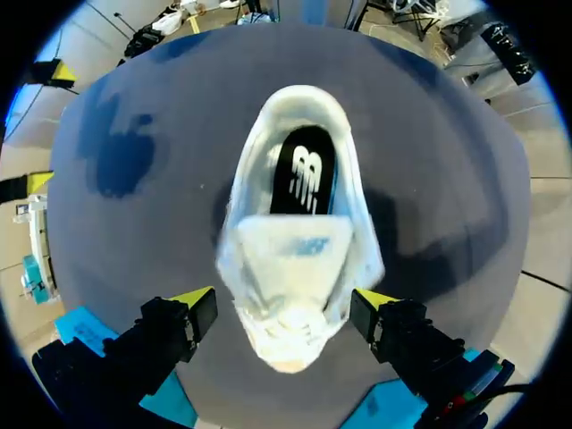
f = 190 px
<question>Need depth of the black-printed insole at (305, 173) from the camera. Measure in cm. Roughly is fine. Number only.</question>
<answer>17</answer>
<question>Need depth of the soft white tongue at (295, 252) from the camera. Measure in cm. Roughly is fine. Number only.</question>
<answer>12</answer>
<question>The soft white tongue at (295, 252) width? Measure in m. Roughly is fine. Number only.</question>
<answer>0.06</answer>
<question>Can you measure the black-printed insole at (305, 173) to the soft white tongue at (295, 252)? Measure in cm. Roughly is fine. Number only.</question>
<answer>8</answer>
